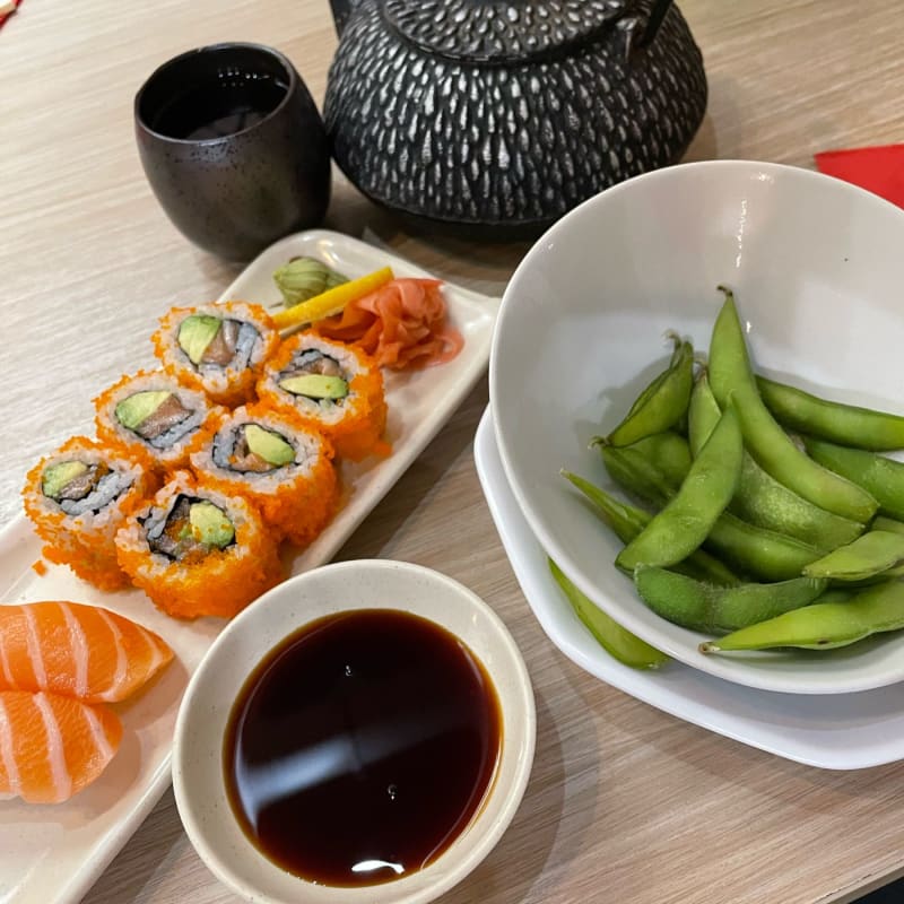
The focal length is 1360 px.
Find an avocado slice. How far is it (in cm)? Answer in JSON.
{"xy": [315, 387], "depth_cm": 38.5}
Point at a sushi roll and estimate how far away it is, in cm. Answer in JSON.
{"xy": [198, 550], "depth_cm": 35.4}
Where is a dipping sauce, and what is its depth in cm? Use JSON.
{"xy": [362, 747], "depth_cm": 32.2}
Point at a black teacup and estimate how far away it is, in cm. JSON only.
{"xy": [234, 147], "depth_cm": 40.0}
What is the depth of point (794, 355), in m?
0.35
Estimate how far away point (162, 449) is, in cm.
38.0
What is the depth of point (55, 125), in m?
0.51
